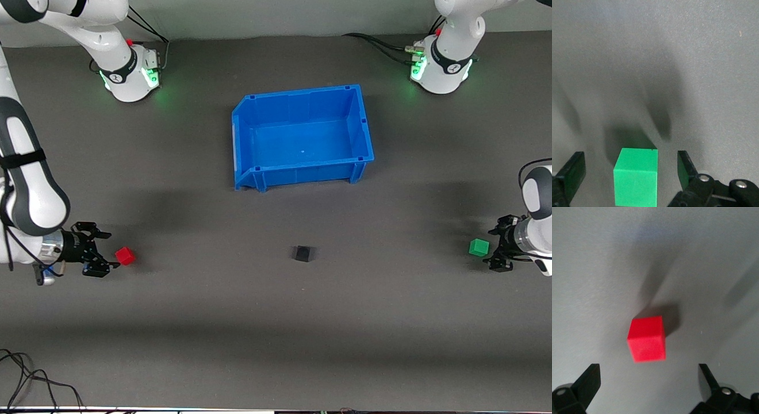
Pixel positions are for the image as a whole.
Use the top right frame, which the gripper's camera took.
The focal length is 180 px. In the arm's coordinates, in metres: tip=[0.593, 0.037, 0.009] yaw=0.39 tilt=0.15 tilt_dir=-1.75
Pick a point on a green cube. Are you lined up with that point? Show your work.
Green cube: at (636, 177)
Where the gripper would land: (631, 165)
Error right in the image ≈ 0.007 m
Error up in the image ≈ 0.004 m
Image right, in the arm's axes = (cos(yaw), sin(yaw)) = (cos(0.39), sin(0.39)) = (0.925, 0.380)
Image up, in the arm's axes = (-sin(yaw), cos(yaw)) = (-0.380, 0.925)
Move = error right × image right + error up × image up = 0.007 × (0.925, 0.380) + 0.004 × (-0.380, 0.925) = (0.005, 0.006) m
Goal = tip + move = (0.593, 0.037) + (0.005, 0.006) = (0.598, 0.043) m
Distance to move = √(0.005² + 0.006²) = 0.008 m
Lined up (within 0.02 m)? 0.008 < 0.02, so yes
